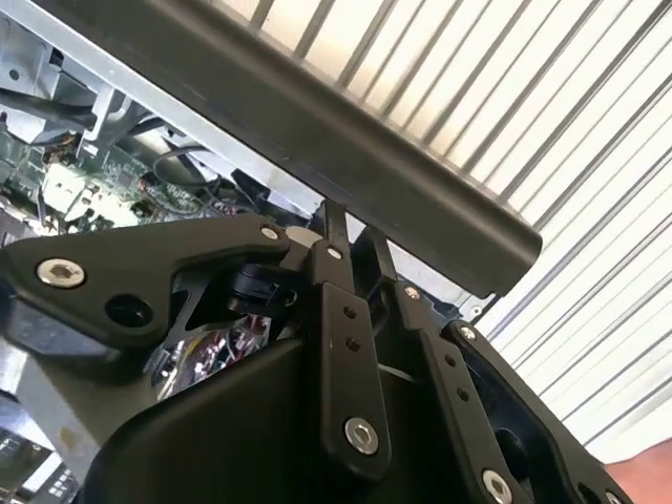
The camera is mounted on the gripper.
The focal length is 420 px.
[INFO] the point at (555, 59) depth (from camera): 30 cm
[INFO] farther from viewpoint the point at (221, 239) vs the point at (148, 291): the point at (221, 239)
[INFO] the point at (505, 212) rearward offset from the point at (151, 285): 11 cm
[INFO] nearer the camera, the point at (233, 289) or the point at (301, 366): the point at (301, 366)
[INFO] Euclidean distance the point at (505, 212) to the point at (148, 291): 16 cm
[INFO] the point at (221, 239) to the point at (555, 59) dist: 30 cm
